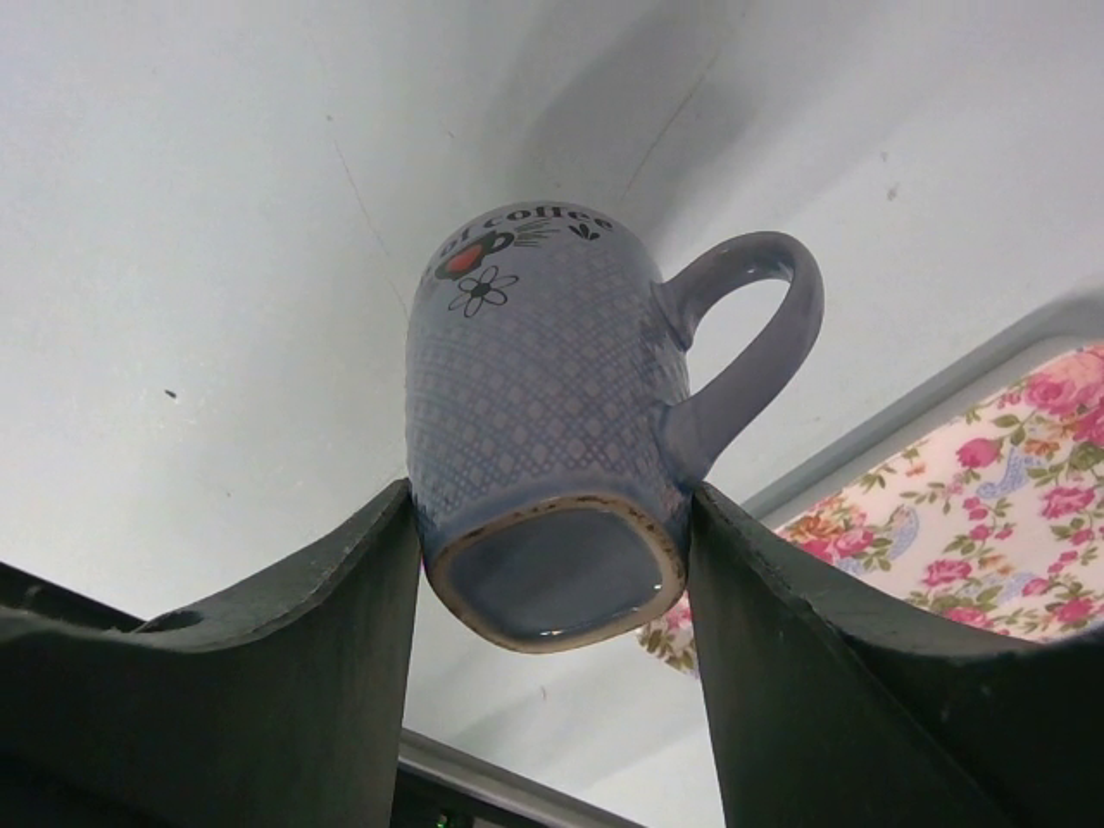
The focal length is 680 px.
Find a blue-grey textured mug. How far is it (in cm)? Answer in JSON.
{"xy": [561, 444], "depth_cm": 11.3}
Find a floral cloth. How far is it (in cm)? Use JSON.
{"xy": [978, 525], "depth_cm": 27.1}
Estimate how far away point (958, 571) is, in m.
0.287
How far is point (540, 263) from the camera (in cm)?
14.1
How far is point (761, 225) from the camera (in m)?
0.199
